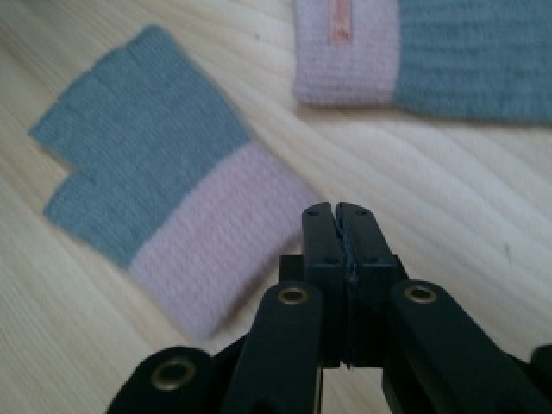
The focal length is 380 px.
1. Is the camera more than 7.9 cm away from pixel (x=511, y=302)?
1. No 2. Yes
2
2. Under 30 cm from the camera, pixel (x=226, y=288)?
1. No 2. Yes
2
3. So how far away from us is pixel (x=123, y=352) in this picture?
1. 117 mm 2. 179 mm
2
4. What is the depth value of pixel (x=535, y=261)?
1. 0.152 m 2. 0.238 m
1
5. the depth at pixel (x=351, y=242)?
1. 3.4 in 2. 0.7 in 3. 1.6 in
1
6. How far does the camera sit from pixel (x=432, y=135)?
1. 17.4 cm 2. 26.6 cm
1
